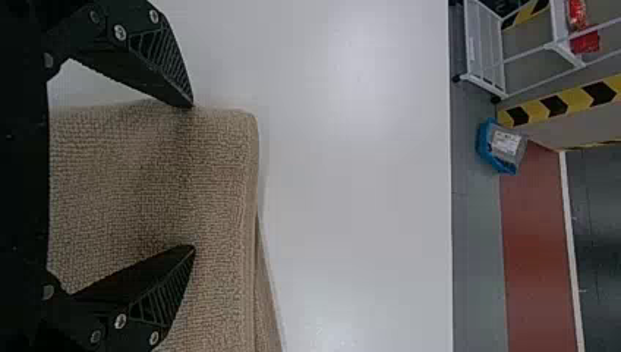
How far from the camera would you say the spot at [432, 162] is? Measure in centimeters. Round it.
It's roughly 34 centimeters from the lens.
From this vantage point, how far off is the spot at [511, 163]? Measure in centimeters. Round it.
Looks like 182 centimeters.
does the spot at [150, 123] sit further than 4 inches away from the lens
Yes
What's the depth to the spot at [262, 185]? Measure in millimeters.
237 millimeters.
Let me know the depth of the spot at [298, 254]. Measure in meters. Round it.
Depth: 0.24 meters.
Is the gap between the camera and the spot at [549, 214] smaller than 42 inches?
No
